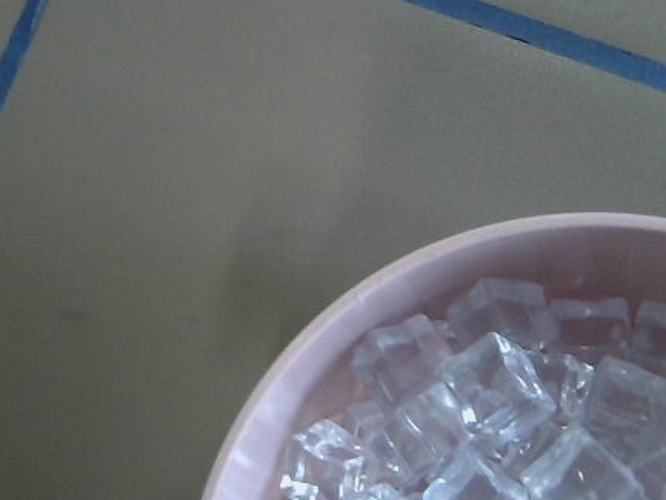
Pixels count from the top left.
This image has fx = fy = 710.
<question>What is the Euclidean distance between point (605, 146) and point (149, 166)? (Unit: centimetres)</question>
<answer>18.0 cm or so.</answer>
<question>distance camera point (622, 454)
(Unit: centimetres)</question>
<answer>Around 21.4 cm.</answer>
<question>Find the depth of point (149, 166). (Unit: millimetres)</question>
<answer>Approximately 290 mm.</answer>
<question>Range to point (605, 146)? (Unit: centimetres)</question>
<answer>Estimated at 27.7 cm.</answer>
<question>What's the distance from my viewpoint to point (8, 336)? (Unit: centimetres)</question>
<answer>About 28.8 cm.</answer>
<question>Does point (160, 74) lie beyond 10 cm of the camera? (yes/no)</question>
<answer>Yes</answer>
